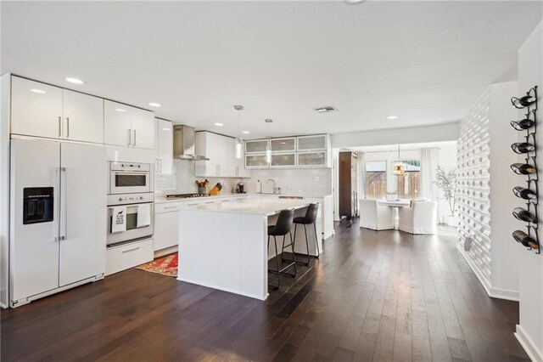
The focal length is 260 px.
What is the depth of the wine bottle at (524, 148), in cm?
190.7
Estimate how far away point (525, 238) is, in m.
1.882
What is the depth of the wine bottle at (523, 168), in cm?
189.0
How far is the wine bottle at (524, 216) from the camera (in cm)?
189.6
